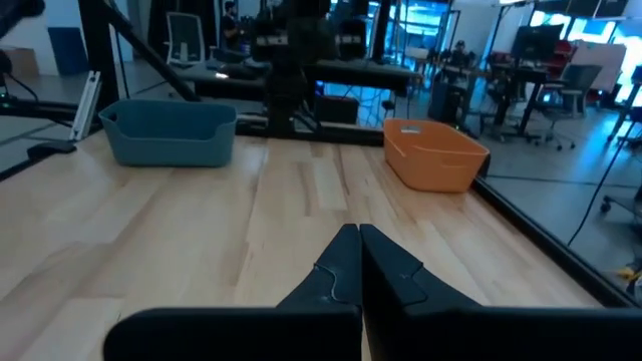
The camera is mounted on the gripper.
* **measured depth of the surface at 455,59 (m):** 4.632
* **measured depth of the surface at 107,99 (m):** 0.667
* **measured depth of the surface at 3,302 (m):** 0.264
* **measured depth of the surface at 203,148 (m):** 0.521
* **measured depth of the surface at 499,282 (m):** 0.360
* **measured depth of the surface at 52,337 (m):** 0.241
